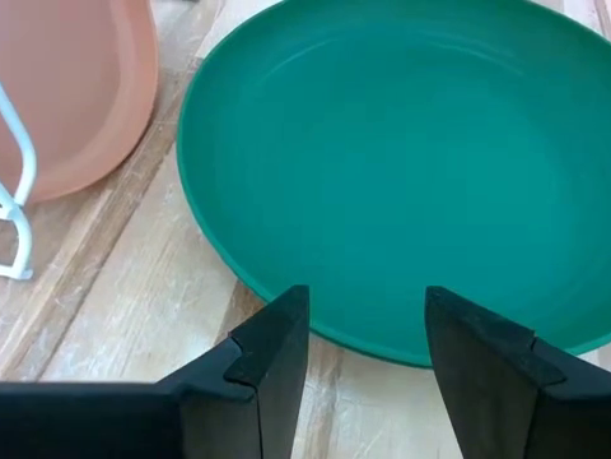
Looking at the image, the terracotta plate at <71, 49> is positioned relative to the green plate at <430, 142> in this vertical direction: up.
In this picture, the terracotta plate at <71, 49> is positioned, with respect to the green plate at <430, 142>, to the left.
